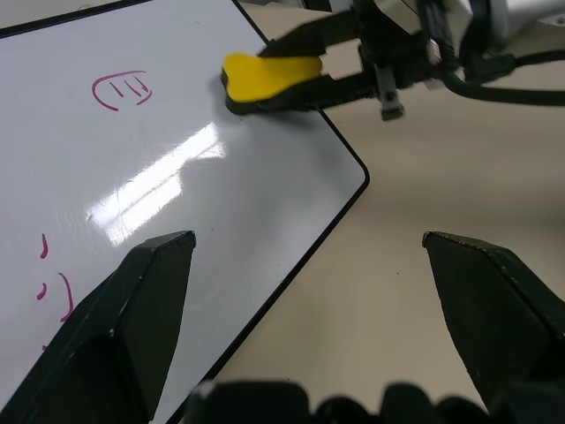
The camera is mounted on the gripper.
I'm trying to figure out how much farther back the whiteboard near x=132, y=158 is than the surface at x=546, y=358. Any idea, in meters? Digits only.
0.126
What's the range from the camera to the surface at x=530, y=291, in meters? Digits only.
0.066
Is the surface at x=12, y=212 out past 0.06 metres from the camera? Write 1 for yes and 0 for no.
1
